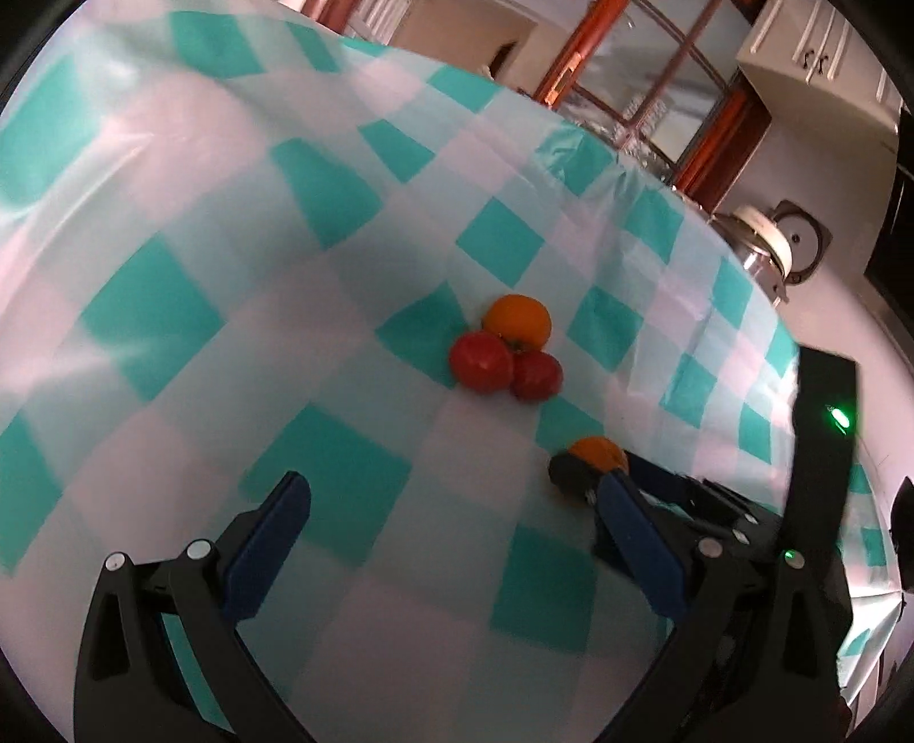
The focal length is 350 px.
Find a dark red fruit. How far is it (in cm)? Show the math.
Pixel: (480, 359)
Edge pixels: (452, 348), (513, 376)
Size in the image = √((513 - 452)² + (376 - 348)²) = 67 px
True size ≈ 3.8 cm
Distance = focal length · true size / size in the image = 350 · 3.8 / 67 = 19.9 cm
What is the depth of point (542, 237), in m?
0.267
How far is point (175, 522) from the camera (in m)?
0.088
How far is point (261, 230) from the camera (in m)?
0.125
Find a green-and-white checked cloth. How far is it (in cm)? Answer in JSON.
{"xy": [258, 218], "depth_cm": 12.1}
